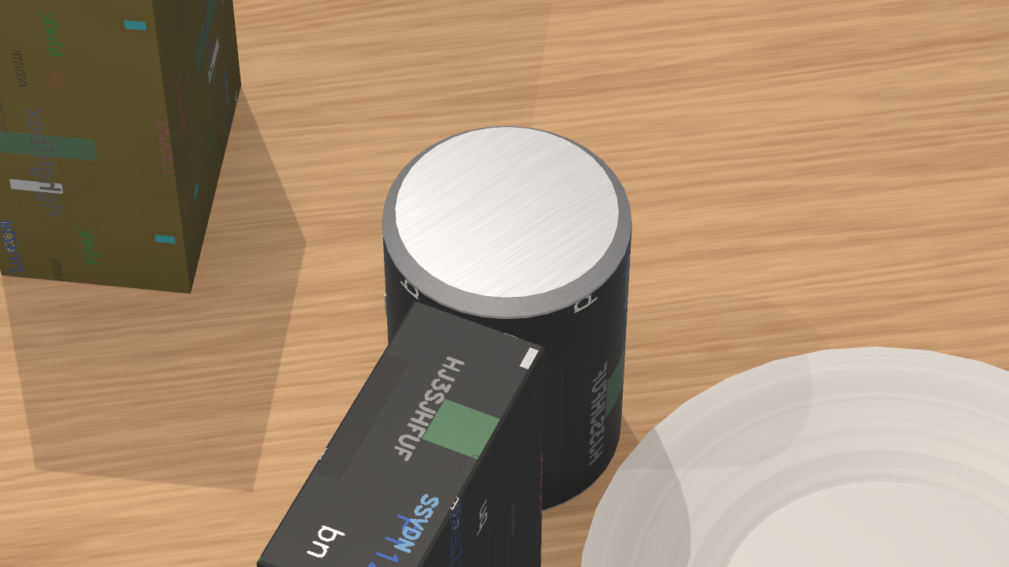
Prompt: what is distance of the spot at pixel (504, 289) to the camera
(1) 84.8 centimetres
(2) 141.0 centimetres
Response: 1

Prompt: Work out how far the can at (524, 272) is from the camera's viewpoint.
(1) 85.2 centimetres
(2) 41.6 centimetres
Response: 1

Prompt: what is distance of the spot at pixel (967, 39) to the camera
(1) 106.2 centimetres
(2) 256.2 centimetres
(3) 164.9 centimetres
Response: 1

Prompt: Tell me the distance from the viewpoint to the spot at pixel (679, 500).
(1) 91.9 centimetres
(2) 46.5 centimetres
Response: 1

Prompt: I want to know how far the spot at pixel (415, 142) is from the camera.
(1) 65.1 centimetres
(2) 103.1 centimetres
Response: 2

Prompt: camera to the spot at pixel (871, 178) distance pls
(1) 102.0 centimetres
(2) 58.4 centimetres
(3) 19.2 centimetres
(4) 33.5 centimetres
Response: 1

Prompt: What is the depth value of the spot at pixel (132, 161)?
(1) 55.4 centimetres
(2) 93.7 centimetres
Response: 2

